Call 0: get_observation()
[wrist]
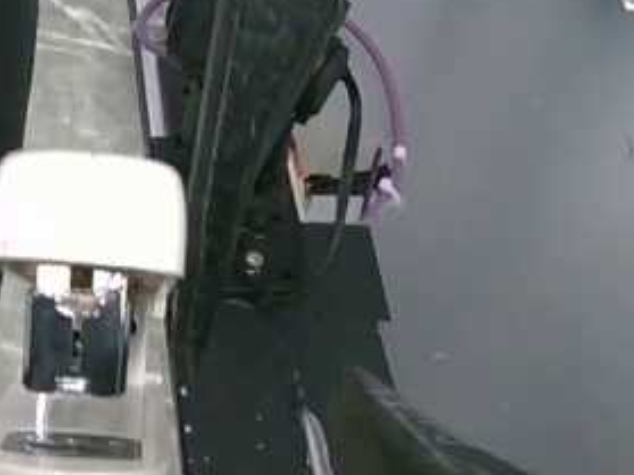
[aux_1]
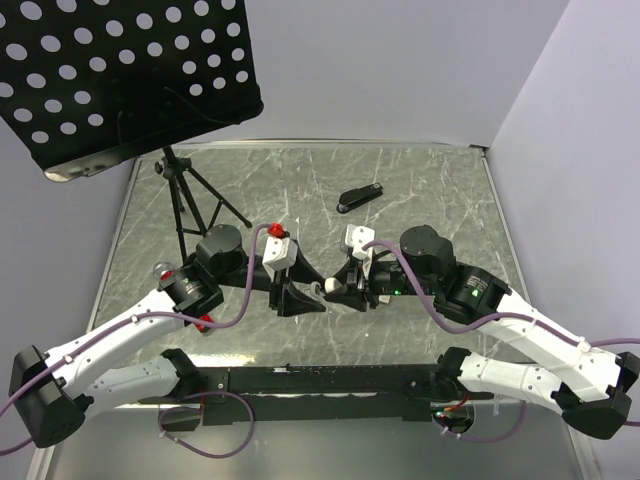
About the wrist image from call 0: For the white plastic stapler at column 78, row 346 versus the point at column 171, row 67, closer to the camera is the white plastic stapler at column 78, row 346.
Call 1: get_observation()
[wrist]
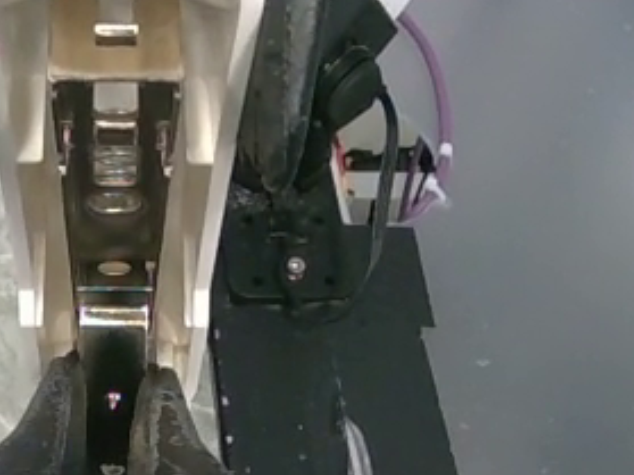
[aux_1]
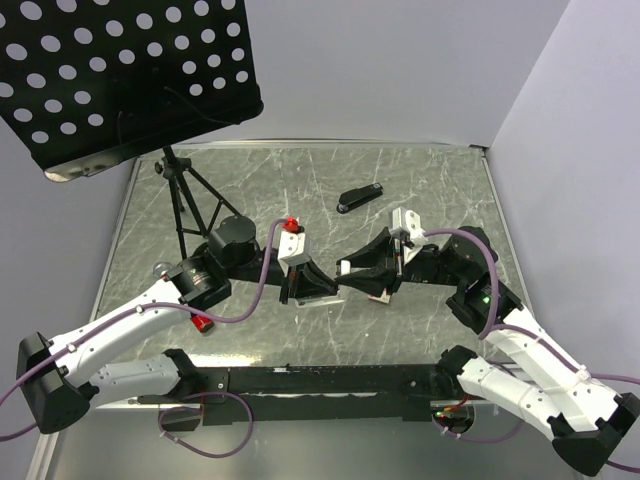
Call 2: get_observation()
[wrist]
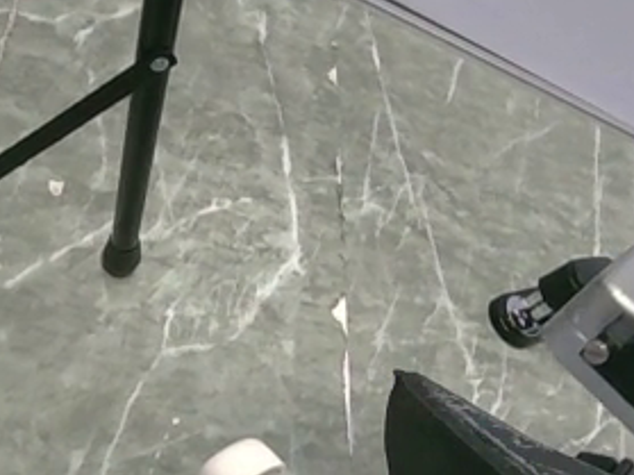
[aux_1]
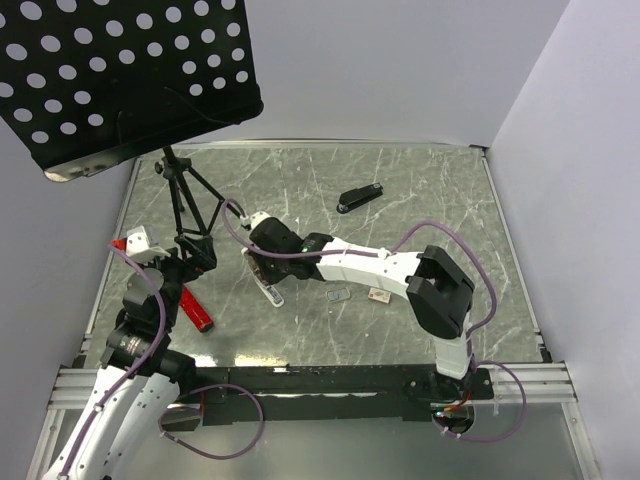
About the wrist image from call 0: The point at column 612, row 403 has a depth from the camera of 20.3 inches.
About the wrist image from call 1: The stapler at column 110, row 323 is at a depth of 5.1 inches.
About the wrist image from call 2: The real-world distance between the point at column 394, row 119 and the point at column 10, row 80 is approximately 11.2 inches.
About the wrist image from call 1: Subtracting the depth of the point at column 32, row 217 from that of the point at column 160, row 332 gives 1.0 inches.
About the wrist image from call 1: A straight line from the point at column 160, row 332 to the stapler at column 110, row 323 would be 0.3 inches long.
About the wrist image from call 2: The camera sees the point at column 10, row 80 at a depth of 18.4 inches.
